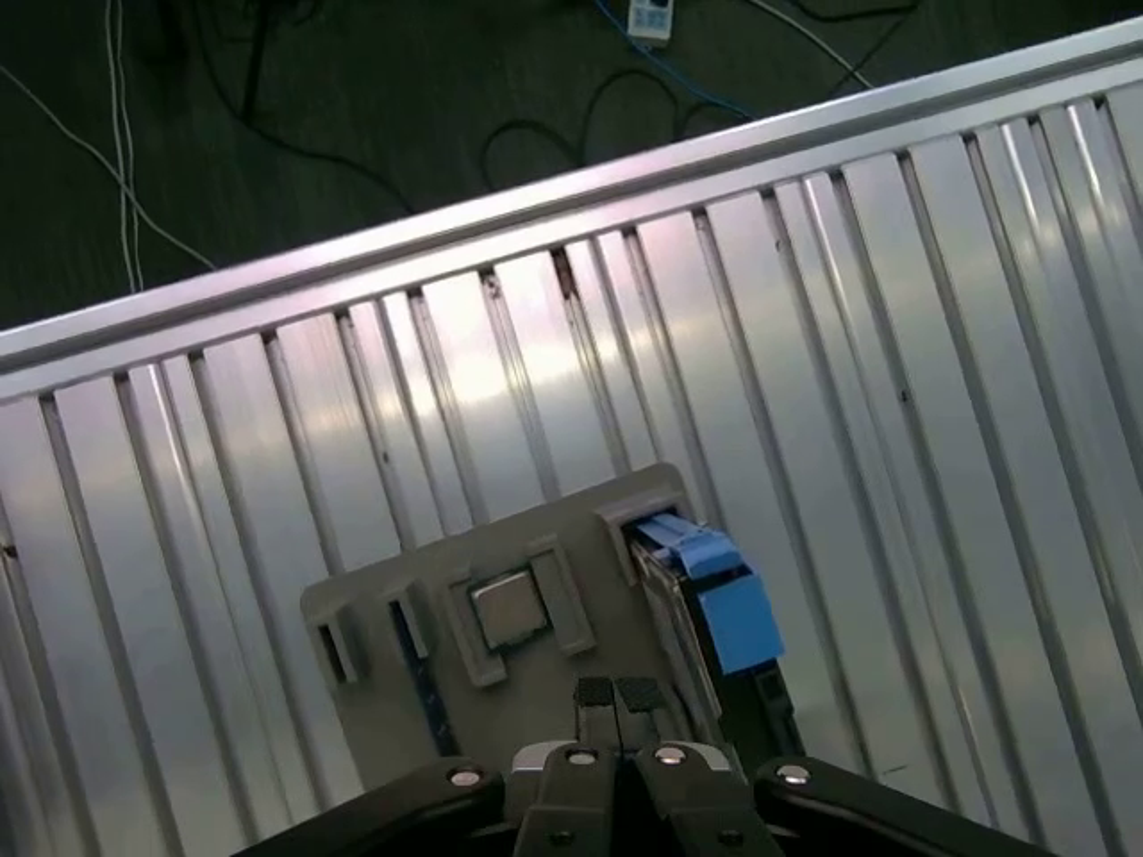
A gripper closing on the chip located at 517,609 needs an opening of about 3.2 cm.
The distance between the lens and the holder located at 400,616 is 34.3 cm.
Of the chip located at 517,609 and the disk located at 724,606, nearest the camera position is the disk.
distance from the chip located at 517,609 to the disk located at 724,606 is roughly 16.1 cm
